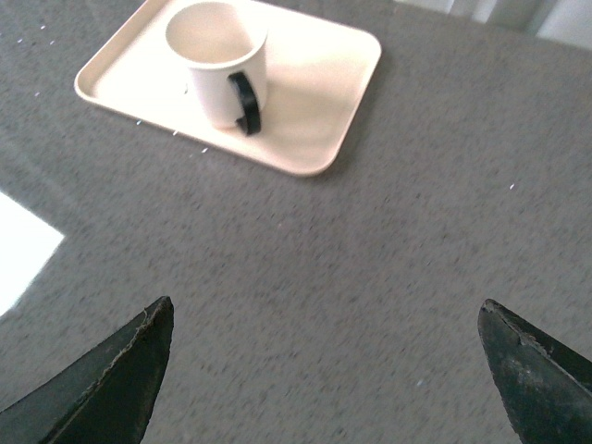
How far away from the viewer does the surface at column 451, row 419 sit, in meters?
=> 0.277 m.
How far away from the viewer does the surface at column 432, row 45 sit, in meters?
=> 0.458 m.
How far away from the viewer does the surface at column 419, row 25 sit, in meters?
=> 0.474 m.
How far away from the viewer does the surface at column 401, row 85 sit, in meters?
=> 0.426 m.
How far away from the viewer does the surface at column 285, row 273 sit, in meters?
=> 0.324 m.
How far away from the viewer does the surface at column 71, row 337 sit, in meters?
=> 0.296 m.
